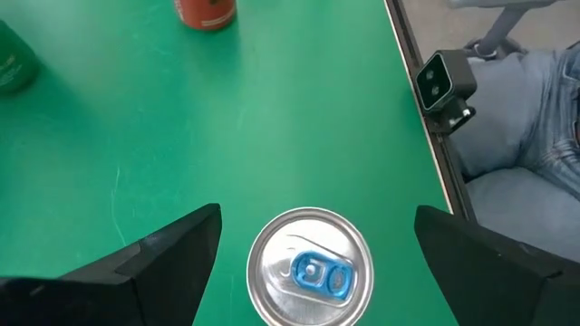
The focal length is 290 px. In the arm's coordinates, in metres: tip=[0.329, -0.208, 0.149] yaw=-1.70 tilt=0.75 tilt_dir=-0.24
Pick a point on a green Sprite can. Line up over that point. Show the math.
Green Sprite can: pixel (19, 62)
Going straight down, the gripper lands at: (312, 225)
Error right in the image ~ -0.251 m
Error up in the image ~ 0.166 m
Image right, in the arm's axes = (cos(yaw), sin(yaw)) = (cos(-1.70), sin(-1.70)) = (-0.129, -0.992)
Image up, in the arm's axes = (-sin(yaw), cos(yaw)) = (0.992, -0.129)
Move = error right * image right + error up * image up = -0.251 * (-0.129, -0.992) + 0.166 * (0.992, -0.129) = (0.197, 0.228) m
New position = tip + move = (0.329, -0.208) + (0.197, 0.228) = (0.526, 0.020) m
Length of the move = sqrt(0.197**2 + 0.228**2) = 0.301 m
Lined up before moving (within 0.02 m)? 0.301 >= 0.02, so no
